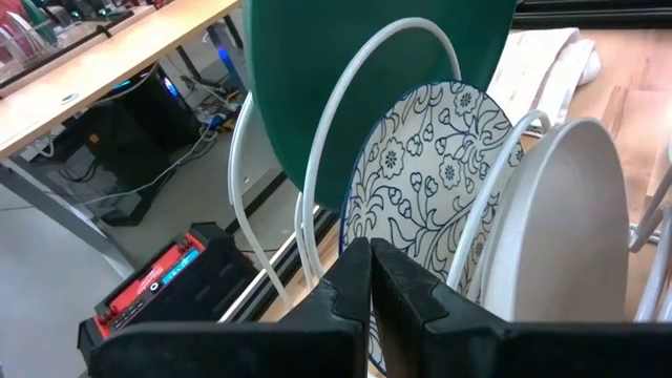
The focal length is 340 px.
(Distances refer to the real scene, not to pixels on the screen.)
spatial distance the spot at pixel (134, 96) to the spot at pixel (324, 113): 90.9 inches
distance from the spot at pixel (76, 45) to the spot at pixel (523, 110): 90.4 inches
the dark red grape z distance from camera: can't see any dark red grape
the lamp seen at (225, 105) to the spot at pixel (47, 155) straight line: not in this picture
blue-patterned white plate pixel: (421, 180)
